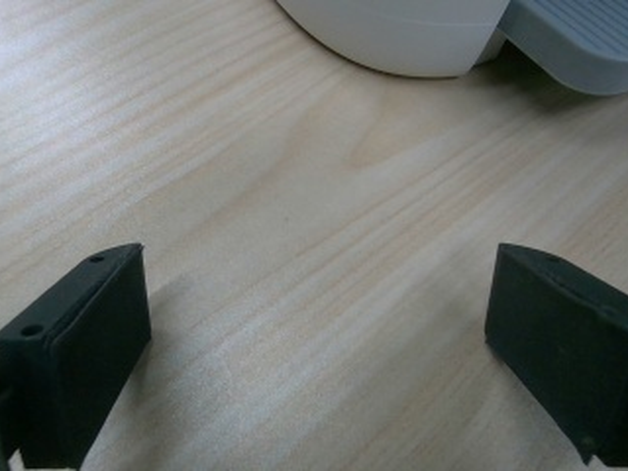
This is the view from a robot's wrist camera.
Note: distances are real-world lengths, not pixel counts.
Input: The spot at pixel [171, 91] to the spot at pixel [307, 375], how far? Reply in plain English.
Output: Around 0.108 m, point to point.
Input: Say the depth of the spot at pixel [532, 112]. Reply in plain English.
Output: The spot at pixel [532, 112] sits about 0.164 m away.
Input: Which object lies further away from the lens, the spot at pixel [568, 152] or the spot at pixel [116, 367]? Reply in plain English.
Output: The spot at pixel [568, 152] is further.
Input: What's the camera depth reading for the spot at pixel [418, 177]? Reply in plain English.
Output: Somewhere near 0.145 m.
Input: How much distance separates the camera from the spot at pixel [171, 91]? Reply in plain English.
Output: Looks like 0.149 m.
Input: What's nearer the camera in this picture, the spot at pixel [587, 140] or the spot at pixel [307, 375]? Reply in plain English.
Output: The spot at pixel [307, 375], I think.
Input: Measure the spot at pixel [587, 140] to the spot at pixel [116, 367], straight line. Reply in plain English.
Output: They're about 0.169 m apart.
